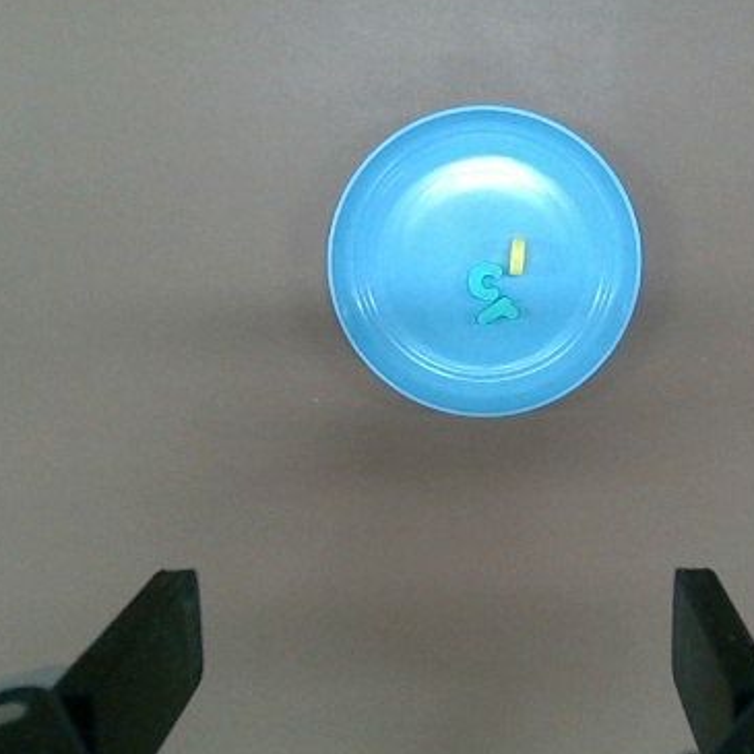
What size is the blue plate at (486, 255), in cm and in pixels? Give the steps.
Real size ≈ 19.7 cm
Edge pixels: (345, 191), (622, 330)
Size in pixels = sqrt((622 - 345)^2 + (330 - 191)^2) = 310 px
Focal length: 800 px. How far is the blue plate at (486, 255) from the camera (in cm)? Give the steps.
Distance from the camera = focal length * real size / size in pixels = 800 * 19.7 / 310 = 50.8 cm
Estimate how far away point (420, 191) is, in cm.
51.4
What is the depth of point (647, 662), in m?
0.57
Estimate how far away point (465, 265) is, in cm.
52.2
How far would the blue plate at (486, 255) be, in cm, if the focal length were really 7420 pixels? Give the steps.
Distance from the camera = focal length * real size / size in pixels = 7420 * 19.7 / 310 = 471.5 cm
